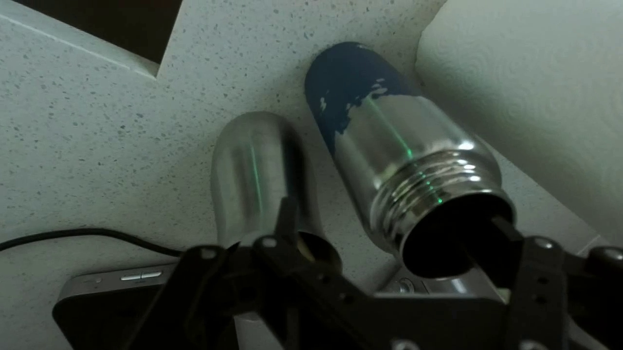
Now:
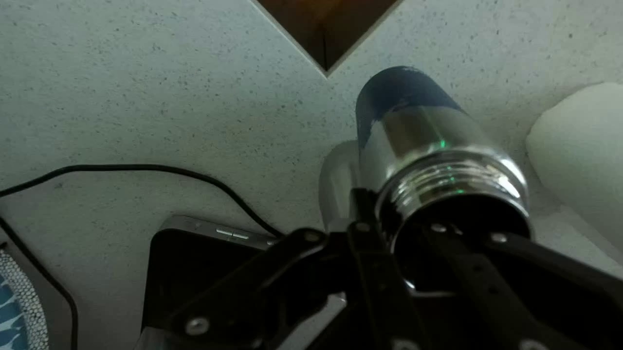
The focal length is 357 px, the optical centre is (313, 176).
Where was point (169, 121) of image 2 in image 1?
[0, 188]
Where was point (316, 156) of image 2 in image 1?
[192, 166]
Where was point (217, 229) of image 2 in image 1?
[122, 277]
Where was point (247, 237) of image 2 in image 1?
[159, 273]
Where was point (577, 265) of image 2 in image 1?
on the gripper
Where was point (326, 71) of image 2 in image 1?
[152, 69]
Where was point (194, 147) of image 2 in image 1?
[48, 204]
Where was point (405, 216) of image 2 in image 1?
on the gripper
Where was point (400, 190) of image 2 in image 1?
moved
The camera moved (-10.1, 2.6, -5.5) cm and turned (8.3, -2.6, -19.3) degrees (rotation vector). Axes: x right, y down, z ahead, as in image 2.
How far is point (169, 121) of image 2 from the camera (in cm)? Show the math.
Match in image 1: (0, 188)
Lens distortion: small
Corrected for the turn = (0, 188) rotated by (-8.3, 2.6, 19.3) degrees = (33, 140)
Shift in x = 33 - 169 = -136 px
Pixels from centre = 33 - 313 = -280 px
Depth = (focal length × move right - pixels from centre × move ahead) / shift = (357 × (-10.1) - (-280) × (-5.5)) / (-136) = (-3605.7 - 1540) / (-136) = -5145.7 / (-136) = 37.8 cm
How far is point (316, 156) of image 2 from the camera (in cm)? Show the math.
Match in image 1: (192, 166)
Lens distortion: small
Corrected for the turn = (192, 166) rotated by (-8.3, 2.6, 19.3) degrees = (211, 180)
Shift in x = 211 - 316 = -105 px
Pixels from centre = 211 - 313 = -102 px
Depth = (focal length × move right - pixels from centre × move ahead) / shift = (357 × (-10.1) - (-102) × (-5.5)) / (-105) = (-3605.7 - 561) / (-105) = -4166.7 / (-105) = 39.7 cm
